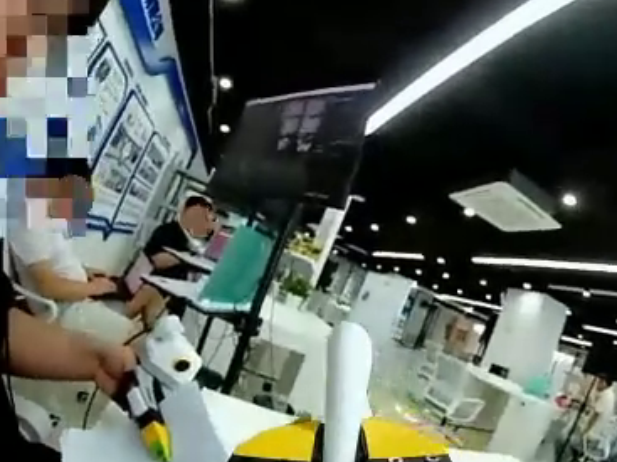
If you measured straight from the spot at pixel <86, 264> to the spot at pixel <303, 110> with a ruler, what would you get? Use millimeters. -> Best guess: 2943mm.
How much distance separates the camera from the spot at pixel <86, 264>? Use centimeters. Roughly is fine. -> Roughly 295cm from the viewpoint.
